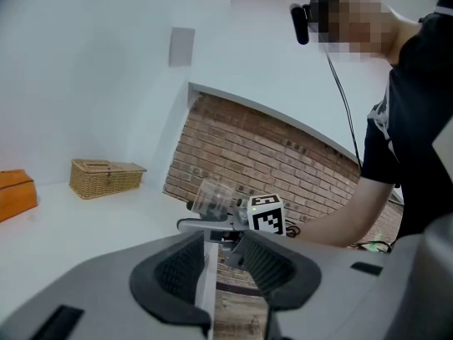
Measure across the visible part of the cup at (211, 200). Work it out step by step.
Actual size ≈ 6.3 cm
Edge pixels: (196, 195), (229, 206)
Size in the image = √((229 − 196)² + (206 − 195)²) = 35 px
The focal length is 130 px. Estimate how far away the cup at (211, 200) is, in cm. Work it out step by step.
Distance = focal length × actual size / size in the image = 130 × 6.3 / 35 = 23.4 cm
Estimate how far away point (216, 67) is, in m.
0.617
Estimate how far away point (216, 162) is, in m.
0.802
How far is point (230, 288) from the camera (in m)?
0.848
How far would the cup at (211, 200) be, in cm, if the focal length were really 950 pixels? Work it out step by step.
Distance = focal length × actual size / size in the image = 950 × 6.3 / 35 = 171.0 cm
